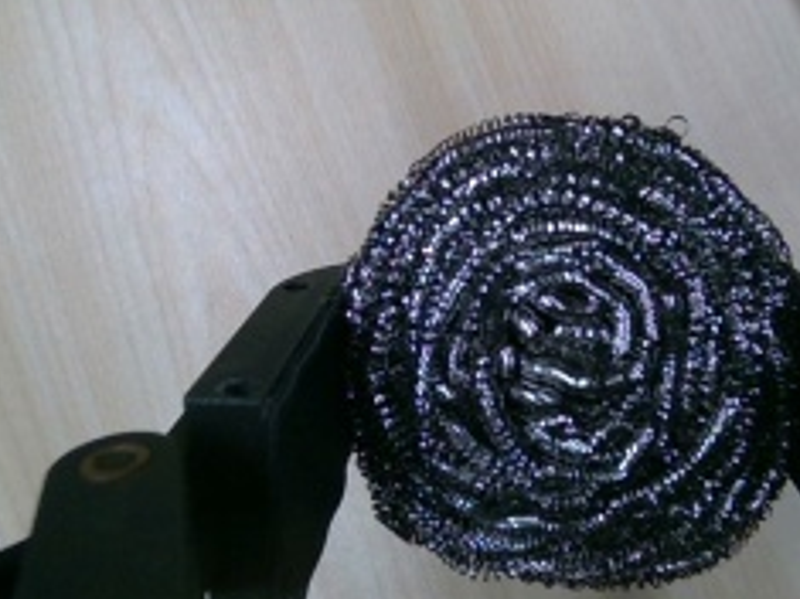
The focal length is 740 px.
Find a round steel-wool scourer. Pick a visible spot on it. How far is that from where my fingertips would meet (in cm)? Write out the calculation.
Where the fingertips would meet: pixel (547, 304), depth ≈ 11.2 cm
Round steel-wool scourer: pixel (566, 277), depth ≈ 7.1 cm
Ahead = object depth - fingertip depth = 7.1 - 11.2 = -4.1 cm
Right of the fingertips ≈ -0.1 cm
Down from the fingertips ≈ -0.5 cm
Straight-line distance = sqrt(ahead^2 + right^2 + down^2) = sqrt((-4.1)^2 + (-0.1)^2 + (-0.5)^2) = 4.1 cm
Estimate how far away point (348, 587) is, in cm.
16.7
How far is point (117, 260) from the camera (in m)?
0.173
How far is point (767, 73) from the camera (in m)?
0.170
